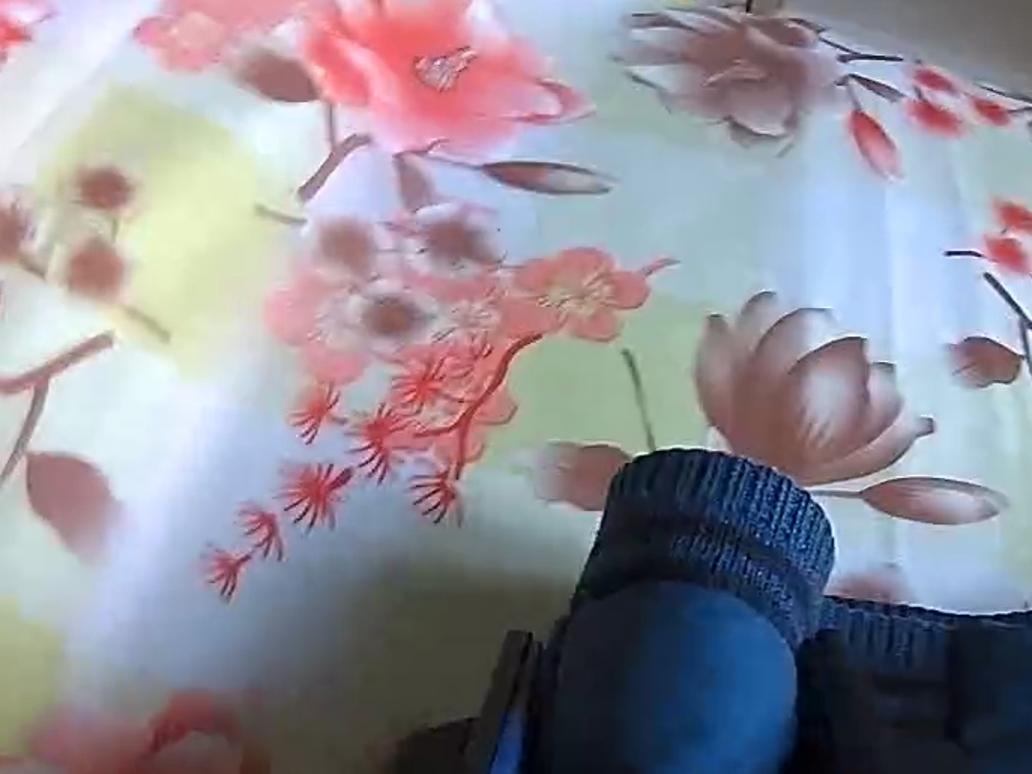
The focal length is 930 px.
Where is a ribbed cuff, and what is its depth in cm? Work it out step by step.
Position in the image: (723, 522)
Opposite edges: (603, 518), (831, 565)
Size in pixels = √((831 − 603)² + (565 − 518)²) = 233 px
Physical size ≈ 3.2 cm
Distance = focal length × physical size / size in pixels = 930 × 3.2 / 233 = 12.8 cm
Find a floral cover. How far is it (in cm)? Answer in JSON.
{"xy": [56, 326], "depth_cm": 14.1}
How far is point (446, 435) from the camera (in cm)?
16.9
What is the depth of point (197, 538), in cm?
14.5
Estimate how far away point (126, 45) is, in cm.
17.2
